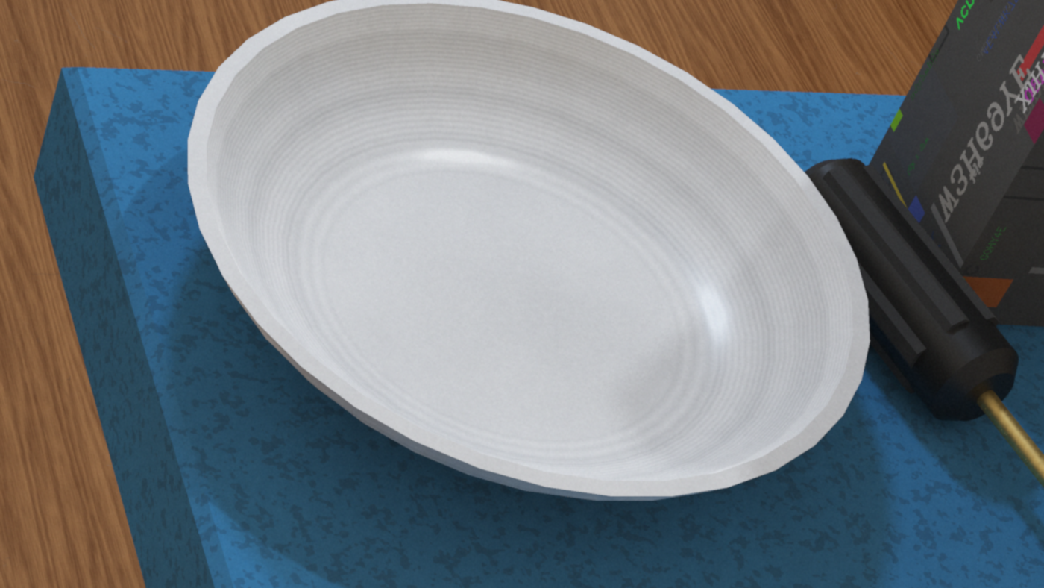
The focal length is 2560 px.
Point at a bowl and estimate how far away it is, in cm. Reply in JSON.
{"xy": [527, 248], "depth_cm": 43.9}
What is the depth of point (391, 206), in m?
0.436
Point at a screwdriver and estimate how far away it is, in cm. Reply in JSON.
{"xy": [924, 307], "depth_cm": 44.2}
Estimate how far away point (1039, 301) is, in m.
0.469
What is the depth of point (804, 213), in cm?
44.3
